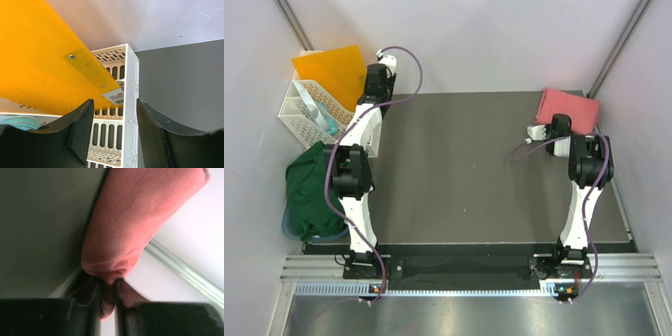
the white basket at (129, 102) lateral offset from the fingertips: right 0.030 m
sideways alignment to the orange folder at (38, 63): left 0.119 m
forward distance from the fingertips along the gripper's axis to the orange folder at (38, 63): 0.080 m
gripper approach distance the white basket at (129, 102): 0.073 m
